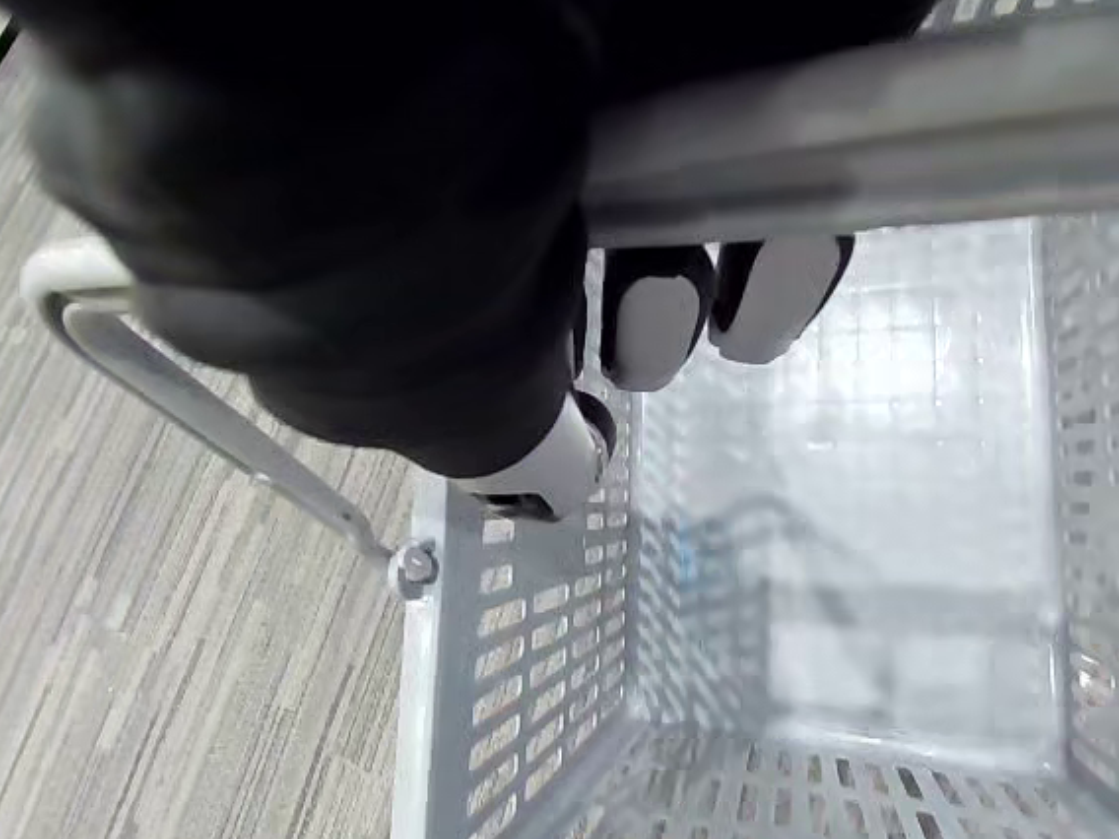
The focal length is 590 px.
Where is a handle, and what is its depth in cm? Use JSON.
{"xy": [1051, 117], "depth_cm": 4.4}
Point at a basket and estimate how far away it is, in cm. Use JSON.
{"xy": [739, 589], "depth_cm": 31.9}
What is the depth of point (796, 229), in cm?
5.8
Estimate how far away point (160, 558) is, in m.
0.80
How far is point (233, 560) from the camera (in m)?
0.74
